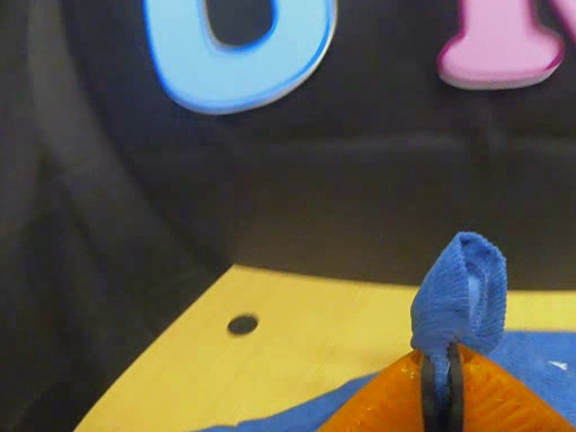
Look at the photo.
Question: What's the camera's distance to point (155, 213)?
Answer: 726 mm

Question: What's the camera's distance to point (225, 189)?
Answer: 583 mm

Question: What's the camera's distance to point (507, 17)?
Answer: 251 mm

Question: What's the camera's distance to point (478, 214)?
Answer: 395 mm

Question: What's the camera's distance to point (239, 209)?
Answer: 601 mm

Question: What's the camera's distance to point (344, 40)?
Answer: 358 mm

